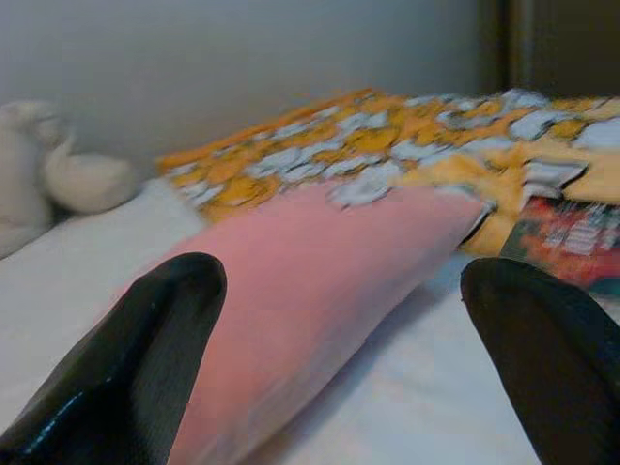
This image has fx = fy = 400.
Prompt: how far away is the spot at column 195, row 215 from the camera in this shot
Use inches. Just the number.
Response: 32.4

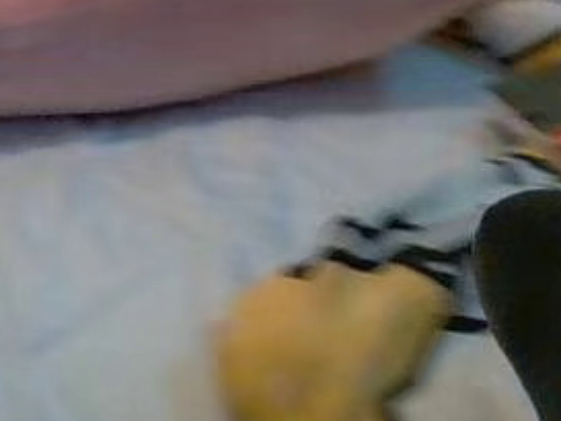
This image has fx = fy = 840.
Prompt: how far away is the spot at column 418, row 173 from the camera in this shot
Use inches. Just the number.
Response: 16.1

